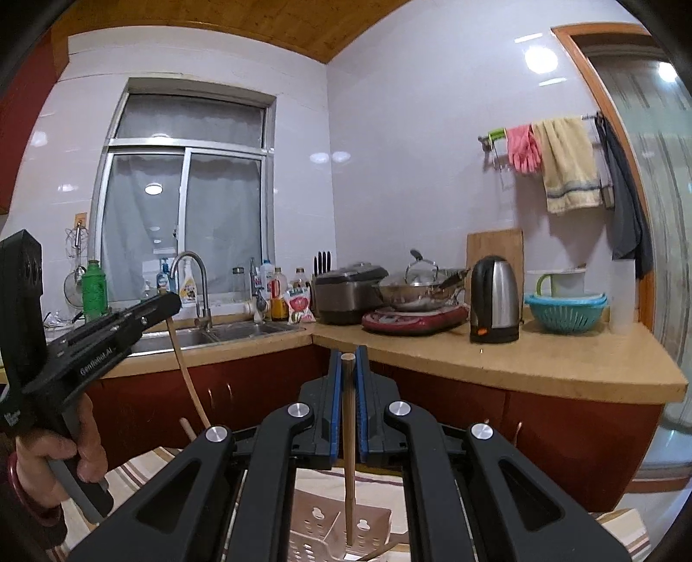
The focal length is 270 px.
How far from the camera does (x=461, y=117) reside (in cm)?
97.4

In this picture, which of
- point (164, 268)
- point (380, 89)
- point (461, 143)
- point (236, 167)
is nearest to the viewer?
point (461, 143)

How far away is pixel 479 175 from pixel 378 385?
117.0cm

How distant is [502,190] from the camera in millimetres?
898

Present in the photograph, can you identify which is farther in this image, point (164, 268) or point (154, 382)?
point (164, 268)

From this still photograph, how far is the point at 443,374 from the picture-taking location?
21.66 inches

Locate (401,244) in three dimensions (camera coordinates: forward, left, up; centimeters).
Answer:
(135.4, -28.2, 24.5)

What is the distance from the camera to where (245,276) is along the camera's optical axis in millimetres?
1416

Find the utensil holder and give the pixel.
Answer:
(320, 525)

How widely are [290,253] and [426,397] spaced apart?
3.977 ft

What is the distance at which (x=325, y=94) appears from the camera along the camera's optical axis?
1740 mm

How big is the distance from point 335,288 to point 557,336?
2.716ft

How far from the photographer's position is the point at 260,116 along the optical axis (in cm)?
159.6

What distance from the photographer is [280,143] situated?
1.52 metres

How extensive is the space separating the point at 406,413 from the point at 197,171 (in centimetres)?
176.1

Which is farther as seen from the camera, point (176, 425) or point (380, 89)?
point (380, 89)

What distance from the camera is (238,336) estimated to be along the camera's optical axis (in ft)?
3.19

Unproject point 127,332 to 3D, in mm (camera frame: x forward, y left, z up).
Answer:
(125, 140, -26)
